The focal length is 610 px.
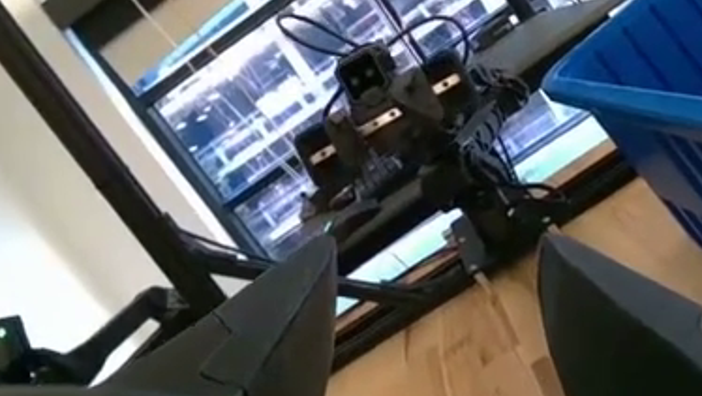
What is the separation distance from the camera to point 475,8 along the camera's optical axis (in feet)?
11.450

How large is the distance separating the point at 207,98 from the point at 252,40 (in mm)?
481

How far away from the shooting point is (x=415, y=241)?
1.075m

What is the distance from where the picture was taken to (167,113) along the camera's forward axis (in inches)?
158.16

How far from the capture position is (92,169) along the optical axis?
753 mm

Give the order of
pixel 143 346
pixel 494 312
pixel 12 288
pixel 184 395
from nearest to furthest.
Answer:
pixel 184 395
pixel 494 312
pixel 143 346
pixel 12 288

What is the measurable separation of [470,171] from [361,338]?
27.5cm

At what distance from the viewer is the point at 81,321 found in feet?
10.960

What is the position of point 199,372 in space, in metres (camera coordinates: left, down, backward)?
(0.015, 0.017, -0.063)

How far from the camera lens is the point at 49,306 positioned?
321.9 cm

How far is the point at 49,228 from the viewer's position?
3517 mm

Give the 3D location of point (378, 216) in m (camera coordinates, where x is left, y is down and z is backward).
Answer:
(-0.052, 0.033, -1.127)

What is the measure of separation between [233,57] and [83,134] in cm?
331.4

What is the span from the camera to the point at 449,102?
60.9 cm

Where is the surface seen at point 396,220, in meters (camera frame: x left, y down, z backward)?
(-0.086, 0.040, -1.117)

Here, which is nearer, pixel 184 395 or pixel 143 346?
pixel 184 395

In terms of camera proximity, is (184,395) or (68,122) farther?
(68,122)

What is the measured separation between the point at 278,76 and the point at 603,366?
398.0 cm

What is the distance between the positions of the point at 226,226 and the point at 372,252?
3120 mm

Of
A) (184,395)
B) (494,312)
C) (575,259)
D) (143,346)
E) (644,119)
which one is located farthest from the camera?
(143,346)

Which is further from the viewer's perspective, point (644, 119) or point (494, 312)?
point (494, 312)

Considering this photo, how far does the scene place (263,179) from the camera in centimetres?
410.6

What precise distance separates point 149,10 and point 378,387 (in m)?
3.665
